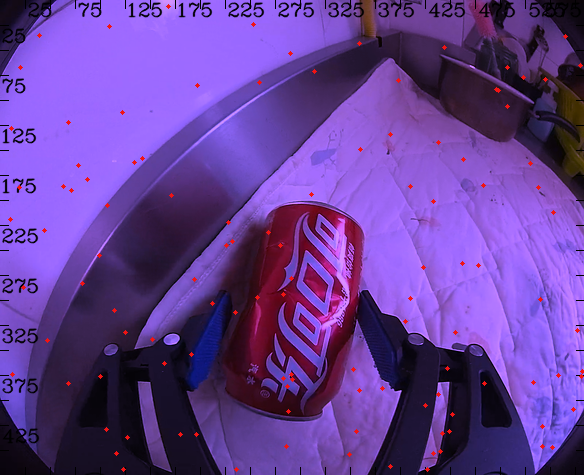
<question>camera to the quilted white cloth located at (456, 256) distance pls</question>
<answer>155 millimetres.</answer>
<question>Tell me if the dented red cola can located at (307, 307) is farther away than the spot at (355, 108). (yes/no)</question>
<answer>No.</answer>
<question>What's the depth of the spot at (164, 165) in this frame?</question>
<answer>91 millimetres.</answer>
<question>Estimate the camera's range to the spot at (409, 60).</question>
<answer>324 millimetres.</answer>
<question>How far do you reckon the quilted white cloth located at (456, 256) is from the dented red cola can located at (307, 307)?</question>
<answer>147 millimetres.</answer>
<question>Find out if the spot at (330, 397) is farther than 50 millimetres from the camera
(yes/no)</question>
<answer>Yes.</answer>
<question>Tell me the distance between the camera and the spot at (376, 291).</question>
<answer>155 millimetres.</answer>
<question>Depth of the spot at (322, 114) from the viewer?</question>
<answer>177 millimetres.</answer>
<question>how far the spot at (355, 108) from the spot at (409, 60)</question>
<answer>317 millimetres.</answer>
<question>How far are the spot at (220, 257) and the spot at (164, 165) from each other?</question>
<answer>62 millimetres.</answer>
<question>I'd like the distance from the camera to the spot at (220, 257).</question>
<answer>128 millimetres.</answer>
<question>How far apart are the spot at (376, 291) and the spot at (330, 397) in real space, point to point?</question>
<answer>88 millimetres.</answer>
